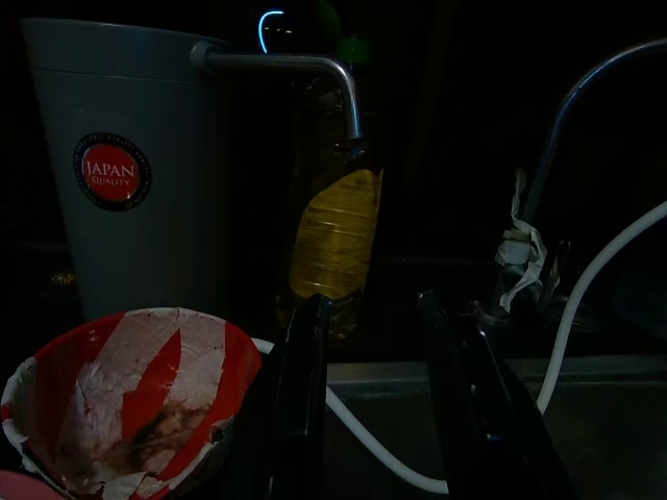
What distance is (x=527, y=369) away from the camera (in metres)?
0.454

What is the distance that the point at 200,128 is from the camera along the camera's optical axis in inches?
11.11

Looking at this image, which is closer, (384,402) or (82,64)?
(82,64)

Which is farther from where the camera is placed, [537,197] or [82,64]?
[537,197]

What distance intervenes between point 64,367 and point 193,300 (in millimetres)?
99

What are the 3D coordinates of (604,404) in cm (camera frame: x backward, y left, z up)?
(-48.3, -30.3, -17.8)

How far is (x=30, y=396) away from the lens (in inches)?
8.91

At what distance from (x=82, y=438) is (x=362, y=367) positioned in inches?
9.32

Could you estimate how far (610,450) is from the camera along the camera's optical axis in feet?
1.674

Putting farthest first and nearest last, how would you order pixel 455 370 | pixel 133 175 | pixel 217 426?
pixel 133 175
pixel 217 426
pixel 455 370

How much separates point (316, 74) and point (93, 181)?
0.162 metres

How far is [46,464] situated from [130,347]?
0.341 feet

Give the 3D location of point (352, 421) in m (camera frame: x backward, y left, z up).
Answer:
(-0.367, -0.011, -0.150)

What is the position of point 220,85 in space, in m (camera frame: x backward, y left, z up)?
(-0.282, 0.080, 0.110)

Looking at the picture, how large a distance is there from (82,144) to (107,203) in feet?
0.130

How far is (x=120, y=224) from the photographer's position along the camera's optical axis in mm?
287

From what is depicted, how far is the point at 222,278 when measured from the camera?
0.361 m

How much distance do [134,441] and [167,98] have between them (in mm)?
218

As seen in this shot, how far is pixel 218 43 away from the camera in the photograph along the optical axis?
10.46 inches

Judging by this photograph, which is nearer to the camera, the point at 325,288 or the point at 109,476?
the point at 109,476

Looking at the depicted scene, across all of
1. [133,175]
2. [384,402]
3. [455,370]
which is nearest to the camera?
[455,370]

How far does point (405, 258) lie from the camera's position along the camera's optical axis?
49.7cm

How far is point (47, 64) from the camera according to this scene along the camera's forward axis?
9.84 inches
